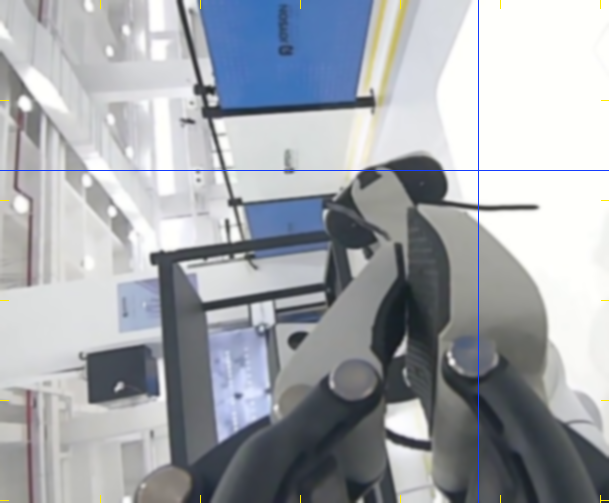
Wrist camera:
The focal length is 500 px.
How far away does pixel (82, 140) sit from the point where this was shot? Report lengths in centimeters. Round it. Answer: 478
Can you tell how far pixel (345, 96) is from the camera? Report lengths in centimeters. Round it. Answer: 285
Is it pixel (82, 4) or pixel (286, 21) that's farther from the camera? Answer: pixel (82, 4)
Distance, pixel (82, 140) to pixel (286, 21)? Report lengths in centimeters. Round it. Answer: 303
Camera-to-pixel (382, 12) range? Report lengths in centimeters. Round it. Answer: 228
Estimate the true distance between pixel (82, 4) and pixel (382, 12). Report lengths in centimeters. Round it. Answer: 394
